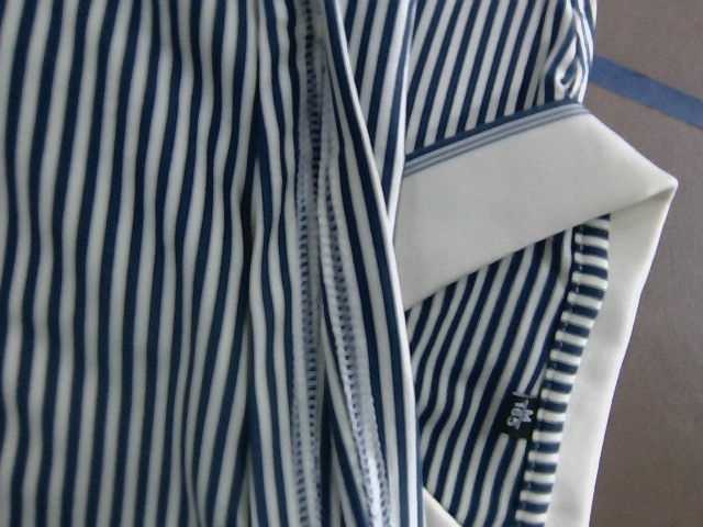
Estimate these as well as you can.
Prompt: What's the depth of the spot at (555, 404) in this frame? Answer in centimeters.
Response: I'd say 16.6 cm.

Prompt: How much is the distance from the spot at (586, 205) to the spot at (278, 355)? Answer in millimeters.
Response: That's roughly 103 mm.

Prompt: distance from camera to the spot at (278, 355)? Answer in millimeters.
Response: 141 mm or so.

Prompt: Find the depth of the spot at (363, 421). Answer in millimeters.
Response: Looks like 138 mm.

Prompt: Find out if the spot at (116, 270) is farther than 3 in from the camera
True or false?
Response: True

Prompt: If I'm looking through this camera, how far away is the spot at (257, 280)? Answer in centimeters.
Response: Estimated at 13.9 cm.

